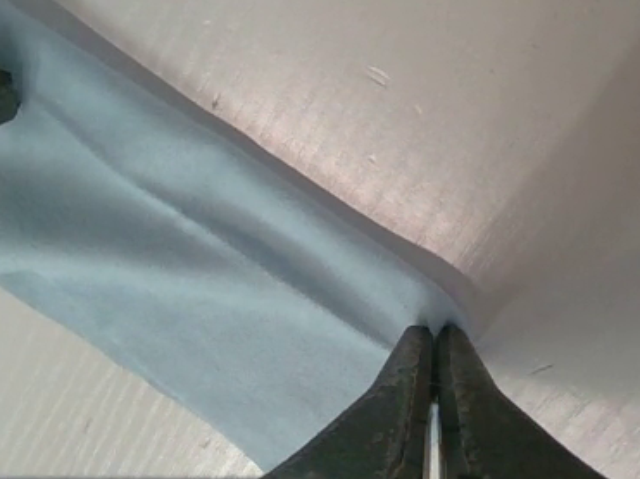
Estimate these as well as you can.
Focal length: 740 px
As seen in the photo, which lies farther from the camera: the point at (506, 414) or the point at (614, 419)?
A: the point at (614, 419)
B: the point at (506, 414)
A

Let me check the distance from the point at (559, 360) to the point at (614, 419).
1.6 cm

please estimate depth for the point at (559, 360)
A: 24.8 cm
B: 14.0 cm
B

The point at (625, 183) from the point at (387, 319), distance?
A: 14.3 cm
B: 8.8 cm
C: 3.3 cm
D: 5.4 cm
D

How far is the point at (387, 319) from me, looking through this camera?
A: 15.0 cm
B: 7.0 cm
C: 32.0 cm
A

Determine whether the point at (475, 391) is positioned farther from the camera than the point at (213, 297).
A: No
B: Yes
A

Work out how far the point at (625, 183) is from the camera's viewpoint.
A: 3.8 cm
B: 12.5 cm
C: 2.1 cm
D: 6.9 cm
B

